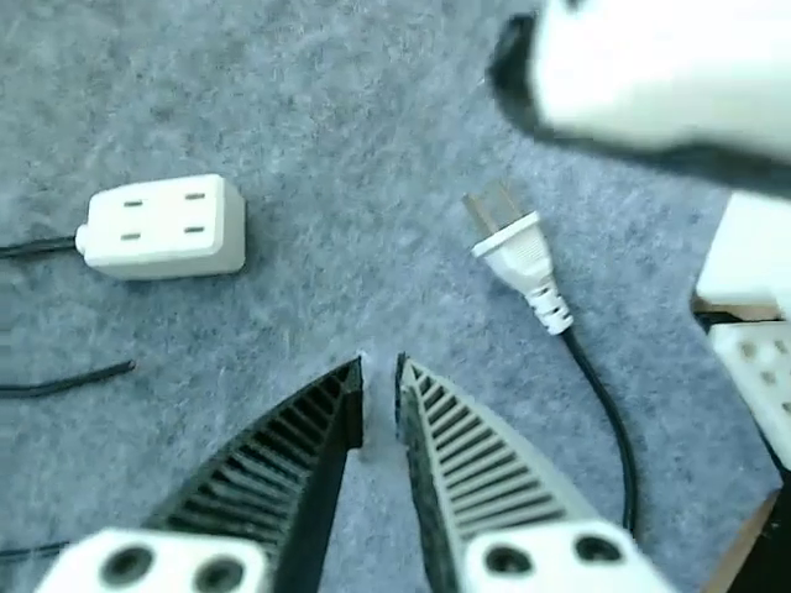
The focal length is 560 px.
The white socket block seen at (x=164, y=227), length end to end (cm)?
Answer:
5.6 centimetres
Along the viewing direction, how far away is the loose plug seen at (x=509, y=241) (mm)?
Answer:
174 millimetres
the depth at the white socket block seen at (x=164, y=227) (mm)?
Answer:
179 millimetres
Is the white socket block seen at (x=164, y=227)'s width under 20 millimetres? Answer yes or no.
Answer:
no
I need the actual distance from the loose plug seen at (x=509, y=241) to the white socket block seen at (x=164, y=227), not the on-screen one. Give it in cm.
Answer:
11.0 centimetres
